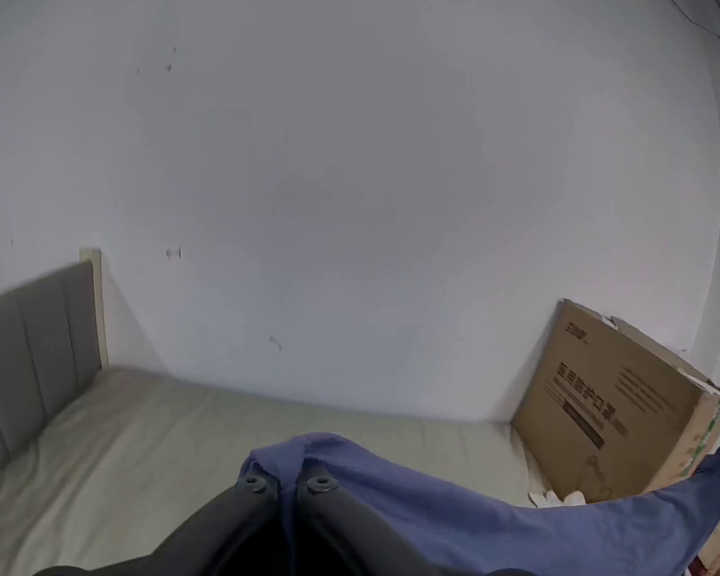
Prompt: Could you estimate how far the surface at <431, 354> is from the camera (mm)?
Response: Somewhere near 976 mm.

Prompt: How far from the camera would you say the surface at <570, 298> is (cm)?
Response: Around 99.0 cm.

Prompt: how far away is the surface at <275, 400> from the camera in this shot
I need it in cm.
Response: Its depth is about 93.5 cm.

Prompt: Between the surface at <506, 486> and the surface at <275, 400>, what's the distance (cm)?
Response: About 76.3 cm, straight-line.

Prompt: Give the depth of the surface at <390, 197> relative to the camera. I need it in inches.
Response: About 33.5 in.

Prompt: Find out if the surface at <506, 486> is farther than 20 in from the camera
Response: yes

